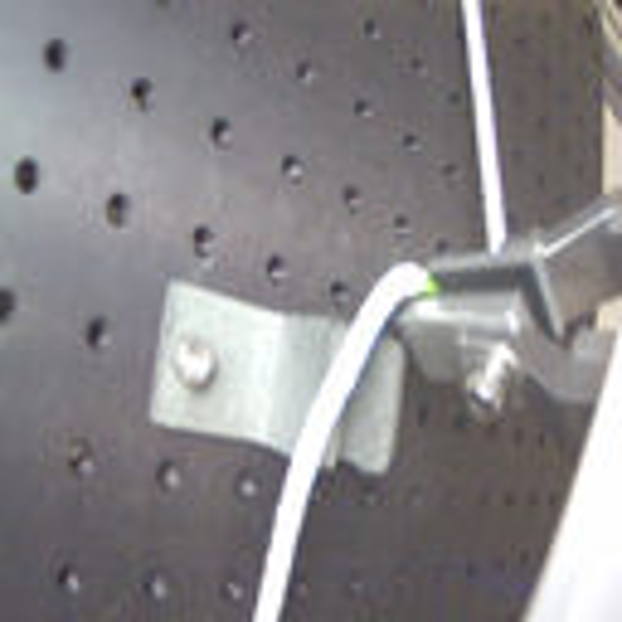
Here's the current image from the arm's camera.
Where in the image can you see any fixture?
x=245, y=366
